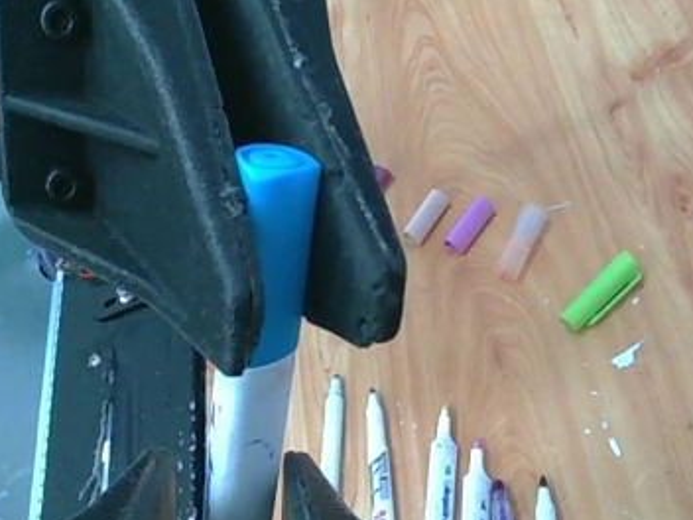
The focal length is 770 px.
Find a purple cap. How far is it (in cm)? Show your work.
Location: (469, 227)
Opposite edges: (451, 250), (490, 201)
Size in pixels = √((490 − 451)² + (250 − 201)²) = 63 px
True size ≈ 3.4 cm
Distance = focal length × true size ÷ size in pixels = 770 × 3.4 ÷ 63 = 41.6 cm
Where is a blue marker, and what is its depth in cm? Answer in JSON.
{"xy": [280, 176], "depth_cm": 10.0}
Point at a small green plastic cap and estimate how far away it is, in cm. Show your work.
Location: (623, 274)
Opposite edges: (569, 327), (635, 262)
Size in pixels = √((635 − 569)² + (327 − 262)²) = 93 px
True size ≈ 4.1 cm
Distance = focal length × true size ÷ size in pixels = 770 × 4.1 ÷ 93 = 33.9 cm
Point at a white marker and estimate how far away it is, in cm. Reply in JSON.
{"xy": [443, 457], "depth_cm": 35.5}
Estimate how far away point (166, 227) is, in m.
0.116
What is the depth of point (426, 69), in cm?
47.9
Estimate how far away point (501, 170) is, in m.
0.416
